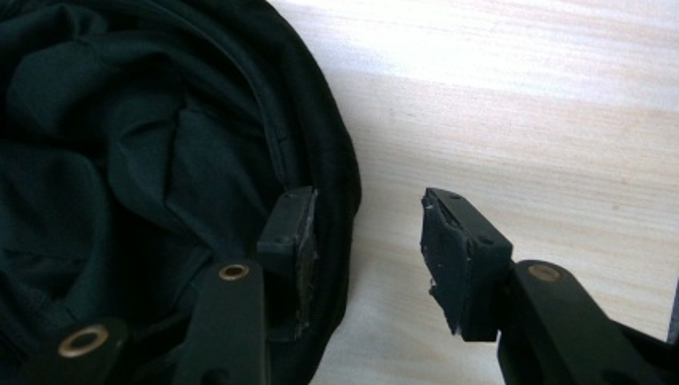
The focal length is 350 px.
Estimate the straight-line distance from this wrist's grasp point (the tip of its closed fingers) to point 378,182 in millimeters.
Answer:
64

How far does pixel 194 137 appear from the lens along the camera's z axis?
149mm

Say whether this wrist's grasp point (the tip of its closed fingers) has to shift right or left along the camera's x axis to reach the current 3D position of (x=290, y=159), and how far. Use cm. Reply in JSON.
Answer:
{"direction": "left", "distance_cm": 2.8}

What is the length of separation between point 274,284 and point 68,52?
14.6 centimetres

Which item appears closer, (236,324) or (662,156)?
(236,324)

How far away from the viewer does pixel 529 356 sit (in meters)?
0.06

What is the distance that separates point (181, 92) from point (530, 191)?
165 millimetres

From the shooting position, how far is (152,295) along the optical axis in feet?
0.53

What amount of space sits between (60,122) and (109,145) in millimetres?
29

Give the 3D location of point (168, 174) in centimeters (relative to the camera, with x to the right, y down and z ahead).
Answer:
(-6.9, -0.7, 14.1)

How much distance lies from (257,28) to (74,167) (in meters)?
0.10

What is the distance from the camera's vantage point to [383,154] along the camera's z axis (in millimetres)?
174

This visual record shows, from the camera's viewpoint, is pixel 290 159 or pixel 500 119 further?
pixel 500 119

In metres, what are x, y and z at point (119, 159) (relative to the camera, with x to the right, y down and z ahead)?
(-0.091, -0.013, 0.144)

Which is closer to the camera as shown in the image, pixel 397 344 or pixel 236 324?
pixel 236 324

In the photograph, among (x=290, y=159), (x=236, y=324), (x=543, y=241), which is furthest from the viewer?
(x=543, y=241)

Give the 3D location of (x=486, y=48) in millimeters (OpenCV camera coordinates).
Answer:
(70, -68, 166)

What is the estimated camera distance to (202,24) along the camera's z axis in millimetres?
138

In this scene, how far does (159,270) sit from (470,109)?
0.543 feet

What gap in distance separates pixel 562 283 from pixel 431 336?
11.4 cm

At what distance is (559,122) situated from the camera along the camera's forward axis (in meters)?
0.16

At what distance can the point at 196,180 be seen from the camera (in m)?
0.14

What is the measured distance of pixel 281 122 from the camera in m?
0.14

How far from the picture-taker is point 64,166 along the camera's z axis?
15.8cm

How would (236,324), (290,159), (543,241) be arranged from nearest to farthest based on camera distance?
(236,324), (290,159), (543,241)

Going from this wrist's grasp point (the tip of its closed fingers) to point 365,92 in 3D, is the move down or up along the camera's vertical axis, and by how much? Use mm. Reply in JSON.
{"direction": "up", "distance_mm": 57}

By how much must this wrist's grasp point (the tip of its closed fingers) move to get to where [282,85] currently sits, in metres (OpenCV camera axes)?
(-0.031, -0.049, 0.026)
